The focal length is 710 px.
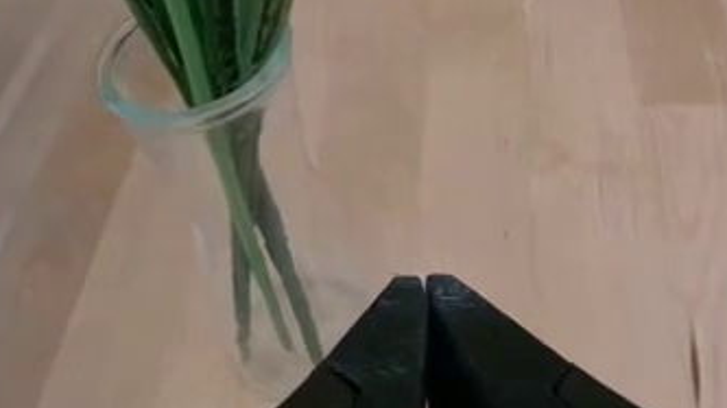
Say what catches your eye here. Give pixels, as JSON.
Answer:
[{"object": "clear glass vase", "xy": [204, 201]}]

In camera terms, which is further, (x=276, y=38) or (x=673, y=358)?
(x=673, y=358)

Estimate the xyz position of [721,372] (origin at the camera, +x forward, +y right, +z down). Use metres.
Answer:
(0.246, 0.122, 0.057)

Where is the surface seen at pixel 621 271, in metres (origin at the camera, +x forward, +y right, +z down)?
(0.273, 0.097, 0.026)

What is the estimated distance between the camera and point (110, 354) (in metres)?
0.278

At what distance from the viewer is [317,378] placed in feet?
0.235

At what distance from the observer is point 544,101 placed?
327 mm

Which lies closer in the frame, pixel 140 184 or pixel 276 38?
pixel 276 38

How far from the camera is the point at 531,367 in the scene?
74 mm

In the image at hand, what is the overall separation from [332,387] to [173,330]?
22.6cm

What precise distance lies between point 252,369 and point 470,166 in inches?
4.98

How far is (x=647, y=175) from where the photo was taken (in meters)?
0.297

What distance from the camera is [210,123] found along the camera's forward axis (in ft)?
0.495

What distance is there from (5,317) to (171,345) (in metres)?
0.078

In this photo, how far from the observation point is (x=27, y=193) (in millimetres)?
335

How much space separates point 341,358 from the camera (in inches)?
2.98

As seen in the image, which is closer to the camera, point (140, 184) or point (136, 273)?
point (136, 273)

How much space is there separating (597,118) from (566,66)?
0.036m
